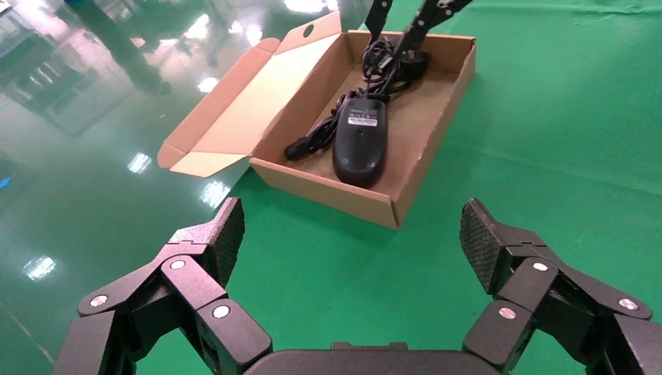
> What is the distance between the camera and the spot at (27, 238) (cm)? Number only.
48.8
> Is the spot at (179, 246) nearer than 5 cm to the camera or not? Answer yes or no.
no
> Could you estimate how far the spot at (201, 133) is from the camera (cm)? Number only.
50.5
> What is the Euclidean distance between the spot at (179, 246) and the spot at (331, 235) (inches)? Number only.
9.6
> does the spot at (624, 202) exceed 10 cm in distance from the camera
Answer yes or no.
yes
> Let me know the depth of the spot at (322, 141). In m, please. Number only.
0.412
